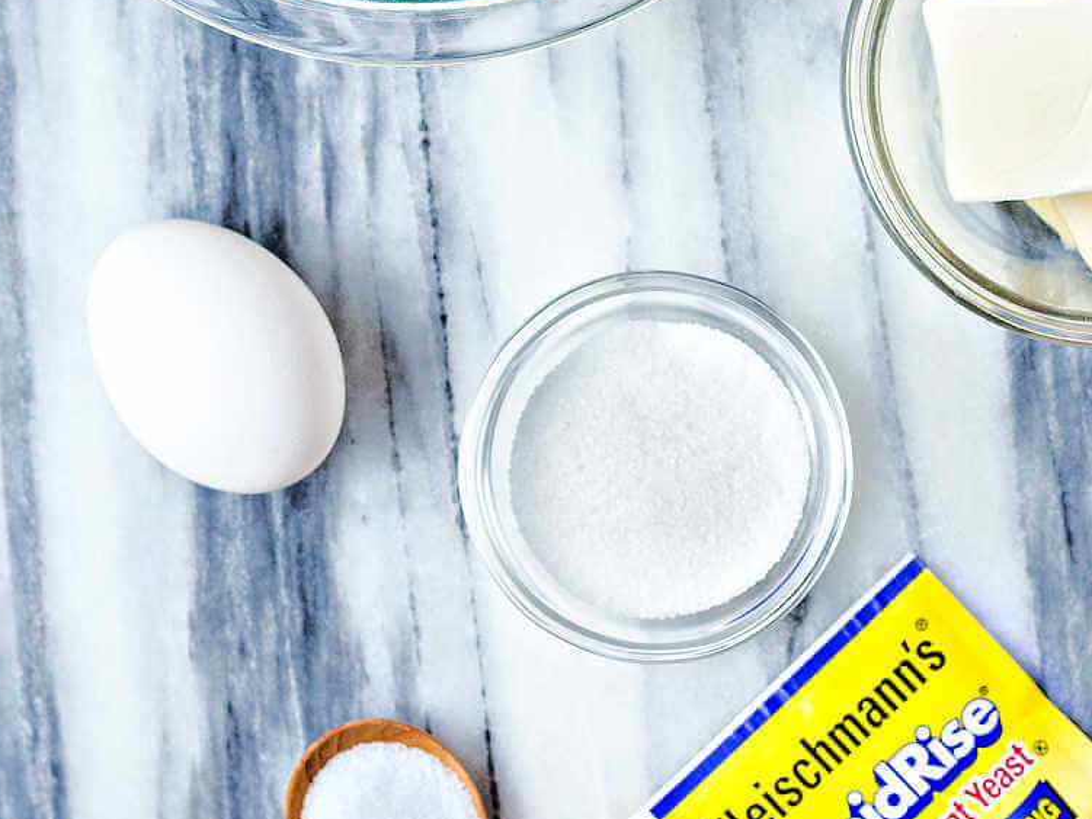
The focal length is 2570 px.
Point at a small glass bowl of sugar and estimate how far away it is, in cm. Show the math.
Position in the image: (655, 464)
Edge pixels: (476, 543), (832, 386)
Size in the image = sqrt((832 - 476)^2 + (543 - 386)^2) = 389 px
Actual size: about 7.5 cm
Depth = focal length * actual size / size in the image = 2570 * 7.5 / 389 = 49.6 cm
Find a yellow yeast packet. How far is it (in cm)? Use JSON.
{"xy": [890, 816], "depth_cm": 49.3}
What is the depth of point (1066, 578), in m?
0.501
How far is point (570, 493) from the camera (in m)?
0.500
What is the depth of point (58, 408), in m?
0.500
